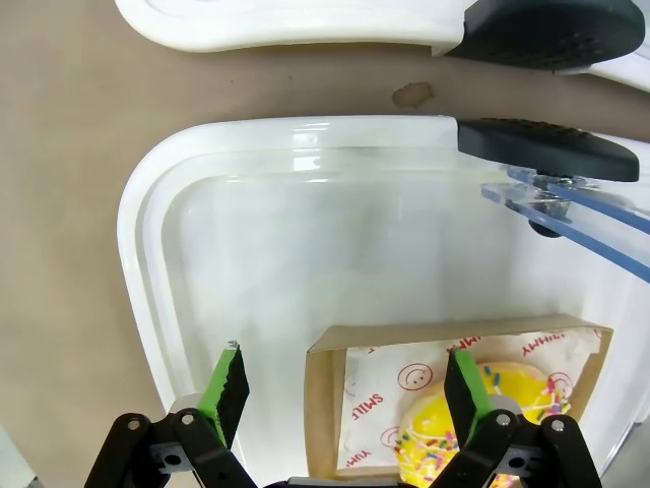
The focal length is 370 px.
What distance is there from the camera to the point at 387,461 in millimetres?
197

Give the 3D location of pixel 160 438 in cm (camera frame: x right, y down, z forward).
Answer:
(-4.8, 5.4, 9.0)

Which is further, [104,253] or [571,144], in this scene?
[104,253]

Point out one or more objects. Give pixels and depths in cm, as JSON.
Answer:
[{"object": "yellow donut", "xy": [524, 381], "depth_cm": 14.5}]

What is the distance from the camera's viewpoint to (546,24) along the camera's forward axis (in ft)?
0.24

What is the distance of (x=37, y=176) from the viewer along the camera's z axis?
147mm

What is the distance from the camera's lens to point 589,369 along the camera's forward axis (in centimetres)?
15.1

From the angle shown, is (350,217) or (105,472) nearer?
(105,472)

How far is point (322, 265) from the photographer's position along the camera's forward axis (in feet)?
0.50

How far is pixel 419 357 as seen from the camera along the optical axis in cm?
16.9

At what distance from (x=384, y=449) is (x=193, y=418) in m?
0.14

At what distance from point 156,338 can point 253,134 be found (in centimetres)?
9.3

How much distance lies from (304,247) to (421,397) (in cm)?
9.5

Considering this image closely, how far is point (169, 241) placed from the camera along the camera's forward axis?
0.14m

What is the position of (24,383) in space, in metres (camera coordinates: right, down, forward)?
(-0.226, 0.098, 0.197)

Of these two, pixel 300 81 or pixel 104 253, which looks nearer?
pixel 300 81

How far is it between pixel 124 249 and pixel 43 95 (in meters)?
0.10

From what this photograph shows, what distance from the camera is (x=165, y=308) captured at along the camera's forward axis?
0.14m
